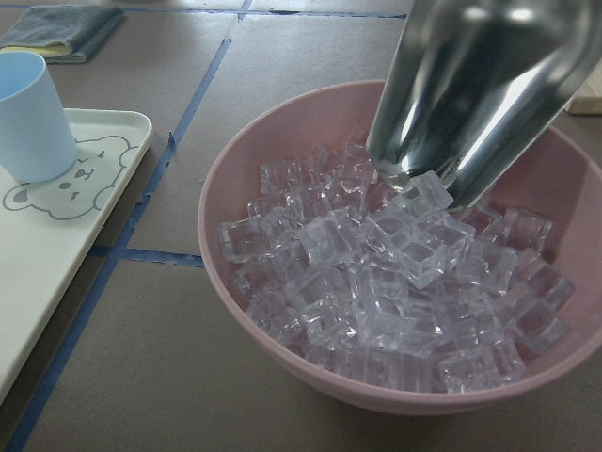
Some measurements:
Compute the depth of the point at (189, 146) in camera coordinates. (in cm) 39.6 centimeters
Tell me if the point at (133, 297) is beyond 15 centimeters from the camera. yes
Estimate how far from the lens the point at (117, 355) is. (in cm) 26.8 centimeters
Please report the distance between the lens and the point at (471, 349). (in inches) 7.9 inches
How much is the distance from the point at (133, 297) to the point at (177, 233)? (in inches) 2.3 inches
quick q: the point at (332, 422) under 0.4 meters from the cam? yes
